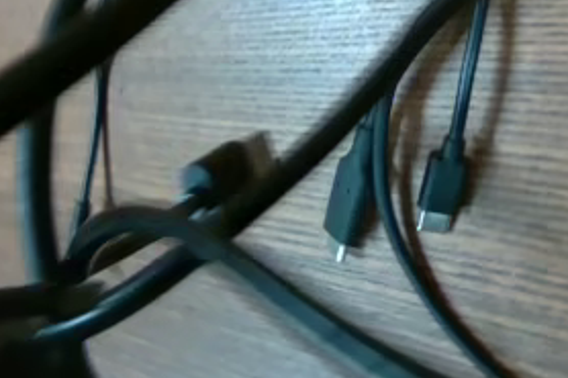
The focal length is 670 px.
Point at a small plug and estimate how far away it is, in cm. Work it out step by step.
Location: (440, 203)
Edge pixels: (433, 229), (455, 140)
Size in the image = √((455 - 433)² + (229 - 140)²) = 92 px
Physical size ≈ 2.4 cm
Depth = focal length × physical size / size in the image = 670 × 2.4 / 92 = 17.5 cm
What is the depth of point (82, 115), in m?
0.261
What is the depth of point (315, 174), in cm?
19.9
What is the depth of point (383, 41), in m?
0.184
